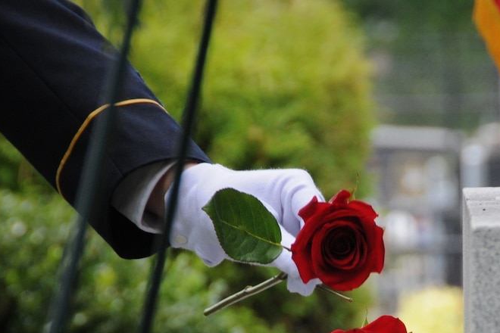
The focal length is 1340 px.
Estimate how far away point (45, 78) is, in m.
1.040
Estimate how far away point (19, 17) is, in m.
1.043
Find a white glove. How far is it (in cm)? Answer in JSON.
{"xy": [257, 185], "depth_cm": 107.6}
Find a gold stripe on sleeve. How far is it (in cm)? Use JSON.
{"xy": [86, 126], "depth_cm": 103.3}
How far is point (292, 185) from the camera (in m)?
1.068
